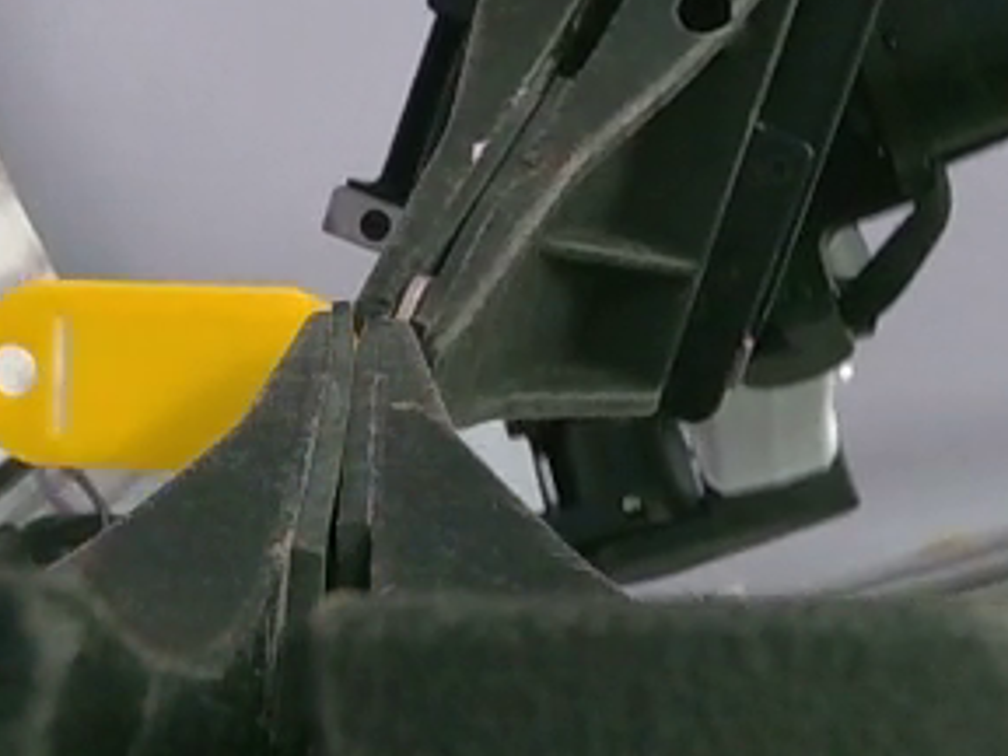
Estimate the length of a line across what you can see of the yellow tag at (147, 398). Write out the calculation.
True span ≈ 2.2 cm
Opposite edges: (147, 285), (147, 467)
Span in pixels = 467 - 285 = 182 px
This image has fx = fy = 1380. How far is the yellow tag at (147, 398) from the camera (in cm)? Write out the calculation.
Depth = focal length × true span / span in pixels = 1380 × 2.2 / 182 = 16.7 cm
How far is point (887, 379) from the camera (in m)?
0.821
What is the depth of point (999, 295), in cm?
79.2
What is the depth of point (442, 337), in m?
0.159
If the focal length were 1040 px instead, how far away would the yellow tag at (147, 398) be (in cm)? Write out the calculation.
Depth = focal length × true span / span in pixels = 1040 × 2.2 / 182 = 12.6 cm
